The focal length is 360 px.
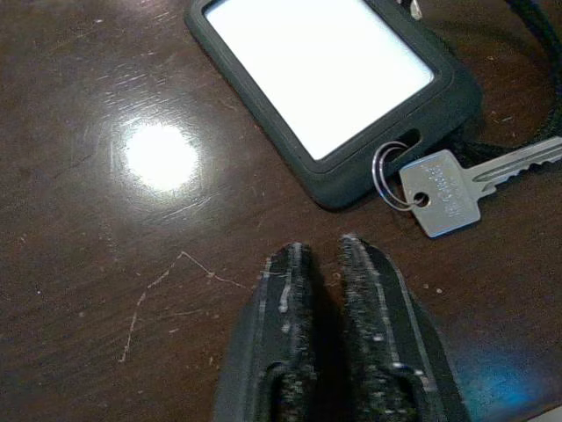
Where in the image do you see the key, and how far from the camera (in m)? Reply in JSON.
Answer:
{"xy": [455, 189], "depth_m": 0.107}

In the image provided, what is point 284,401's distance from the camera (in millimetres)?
62

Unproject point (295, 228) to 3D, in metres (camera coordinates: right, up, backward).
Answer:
(0.004, -0.006, -0.115)

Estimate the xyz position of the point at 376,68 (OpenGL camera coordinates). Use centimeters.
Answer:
(3.1, 4.7, -11.6)

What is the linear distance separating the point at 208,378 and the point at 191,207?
0.182 feet

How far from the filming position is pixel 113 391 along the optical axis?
0.371 feet

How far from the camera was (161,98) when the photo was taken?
0.465 feet

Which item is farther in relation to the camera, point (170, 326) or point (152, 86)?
point (152, 86)

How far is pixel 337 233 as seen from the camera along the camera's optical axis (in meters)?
0.115

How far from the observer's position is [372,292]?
0.078m

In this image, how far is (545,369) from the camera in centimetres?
9.7

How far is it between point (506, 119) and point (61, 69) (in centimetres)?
17.0

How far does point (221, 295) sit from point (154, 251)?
0.093 feet

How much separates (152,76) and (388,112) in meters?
0.097

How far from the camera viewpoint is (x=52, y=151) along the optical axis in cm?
13.4

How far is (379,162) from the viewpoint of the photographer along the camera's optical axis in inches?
4.34

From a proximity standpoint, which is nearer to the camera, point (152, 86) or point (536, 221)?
point (536, 221)

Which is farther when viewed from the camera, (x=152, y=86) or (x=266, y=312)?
(x=152, y=86)
